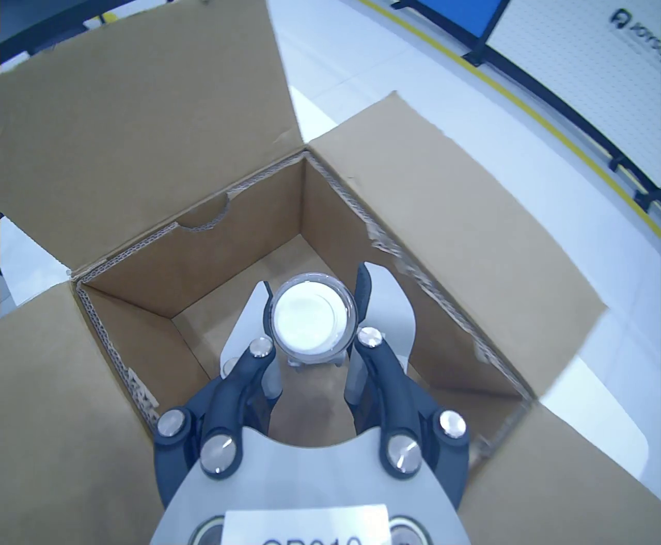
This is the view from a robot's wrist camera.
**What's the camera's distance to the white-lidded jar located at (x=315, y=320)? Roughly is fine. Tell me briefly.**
The white-lidded jar located at (x=315, y=320) sits about 95 mm away.

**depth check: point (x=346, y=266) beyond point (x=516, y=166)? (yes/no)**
No

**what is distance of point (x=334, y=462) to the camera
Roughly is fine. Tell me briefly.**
It's about 56 mm away.

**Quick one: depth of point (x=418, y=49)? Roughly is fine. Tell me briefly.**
1622 mm or so.

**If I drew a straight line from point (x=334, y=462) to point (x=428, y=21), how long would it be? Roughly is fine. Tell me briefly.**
Estimated: 2706 mm.

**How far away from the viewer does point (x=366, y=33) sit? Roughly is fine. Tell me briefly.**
1621 mm from the camera.

